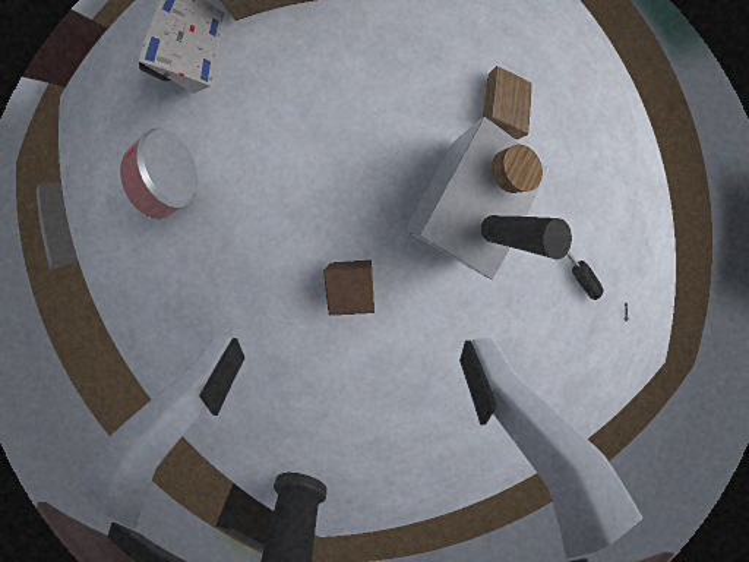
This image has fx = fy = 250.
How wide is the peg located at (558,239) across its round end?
1.9 cm
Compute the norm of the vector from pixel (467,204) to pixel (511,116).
12.3 cm
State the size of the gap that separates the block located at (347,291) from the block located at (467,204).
4.0 cm
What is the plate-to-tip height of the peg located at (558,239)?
6.7 cm
